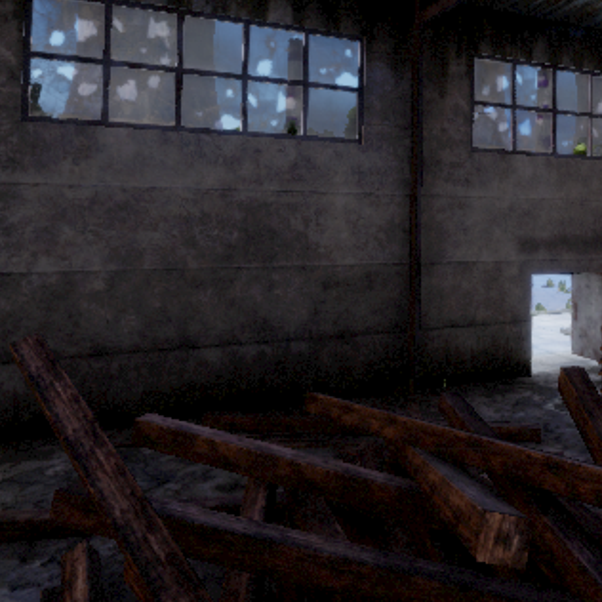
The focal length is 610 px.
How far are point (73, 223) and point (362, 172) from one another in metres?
4.94

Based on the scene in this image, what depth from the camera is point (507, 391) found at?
1206 cm

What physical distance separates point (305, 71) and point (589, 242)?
7.53 metres

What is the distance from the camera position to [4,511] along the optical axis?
25.3 ft

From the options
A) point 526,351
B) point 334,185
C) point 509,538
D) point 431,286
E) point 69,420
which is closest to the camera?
point 509,538

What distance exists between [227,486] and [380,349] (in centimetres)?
442

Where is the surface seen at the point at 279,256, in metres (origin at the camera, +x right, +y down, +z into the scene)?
(-0.34, -0.85, 11.16)

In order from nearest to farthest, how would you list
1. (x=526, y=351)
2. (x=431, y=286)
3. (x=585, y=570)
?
(x=585, y=570), (x=431, y=286), (x=526, y=351)

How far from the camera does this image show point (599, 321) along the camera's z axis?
13982 millimetres

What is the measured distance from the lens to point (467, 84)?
11.7m

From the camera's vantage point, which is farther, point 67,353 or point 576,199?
point 576,199

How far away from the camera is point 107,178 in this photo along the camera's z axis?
33.5 feet

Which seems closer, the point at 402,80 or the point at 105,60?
the point at 105,60

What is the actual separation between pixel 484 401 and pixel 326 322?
331 cm

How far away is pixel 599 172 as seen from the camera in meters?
13.0

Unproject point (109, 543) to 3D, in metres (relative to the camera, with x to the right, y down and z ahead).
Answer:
(-1.89, 2.43, 7.36)

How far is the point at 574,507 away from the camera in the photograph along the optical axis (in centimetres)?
565

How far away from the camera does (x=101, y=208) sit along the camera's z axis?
1026 cm

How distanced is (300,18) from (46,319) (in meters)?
6.52

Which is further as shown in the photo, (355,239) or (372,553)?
(355,239)

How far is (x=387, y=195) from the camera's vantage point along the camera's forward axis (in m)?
11.6

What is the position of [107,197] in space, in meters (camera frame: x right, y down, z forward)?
(-3.01, -1.73, 10.26)

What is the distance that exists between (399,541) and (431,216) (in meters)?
7.78
